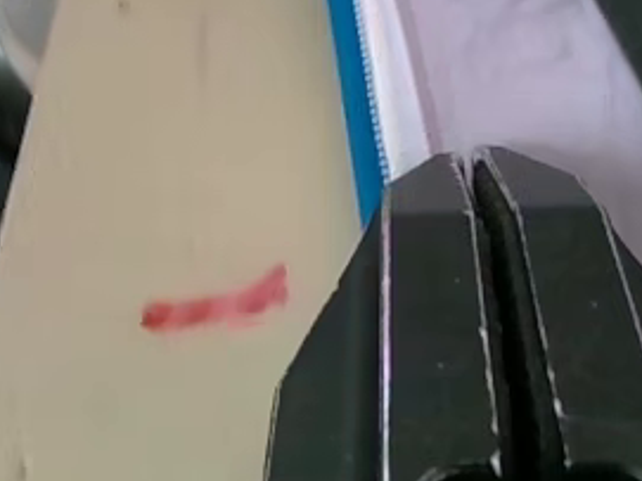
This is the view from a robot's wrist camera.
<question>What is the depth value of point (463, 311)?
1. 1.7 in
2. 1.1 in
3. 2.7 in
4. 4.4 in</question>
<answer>3</answer>
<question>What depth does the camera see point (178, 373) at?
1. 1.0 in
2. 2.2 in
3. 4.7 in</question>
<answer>3</answer>
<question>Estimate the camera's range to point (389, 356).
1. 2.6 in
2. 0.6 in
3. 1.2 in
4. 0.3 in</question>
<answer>1</answer>
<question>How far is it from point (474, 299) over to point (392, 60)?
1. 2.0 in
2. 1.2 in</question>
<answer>1</answer>
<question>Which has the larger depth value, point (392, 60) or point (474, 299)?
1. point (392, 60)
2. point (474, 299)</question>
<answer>1</answer>
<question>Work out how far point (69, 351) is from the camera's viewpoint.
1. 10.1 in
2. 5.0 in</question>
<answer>2</answer>
